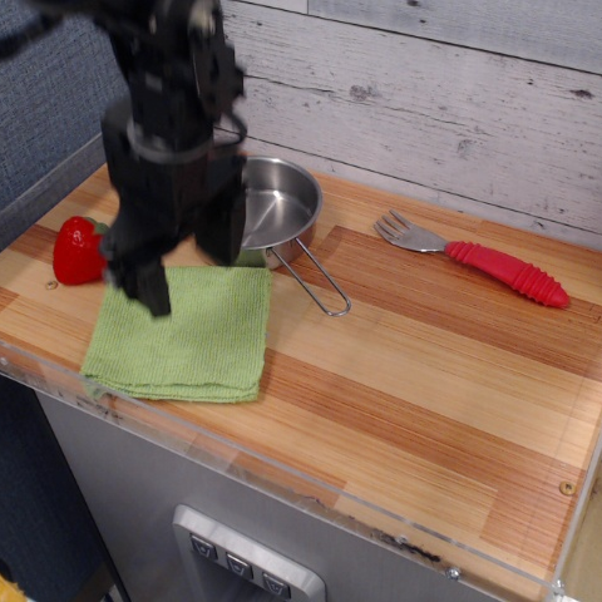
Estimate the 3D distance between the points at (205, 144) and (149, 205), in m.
0.050
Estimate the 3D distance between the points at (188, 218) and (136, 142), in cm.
5.1
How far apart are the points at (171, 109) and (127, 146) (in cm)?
4.2
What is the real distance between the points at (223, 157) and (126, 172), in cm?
6.0
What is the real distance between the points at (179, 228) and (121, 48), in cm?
10.6
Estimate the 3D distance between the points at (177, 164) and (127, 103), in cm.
4.9
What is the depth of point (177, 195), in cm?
37.2
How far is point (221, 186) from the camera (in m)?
0.407
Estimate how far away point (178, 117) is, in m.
0.335
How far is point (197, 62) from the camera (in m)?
0.310
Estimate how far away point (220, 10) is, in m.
0.309
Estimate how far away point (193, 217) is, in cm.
39.1
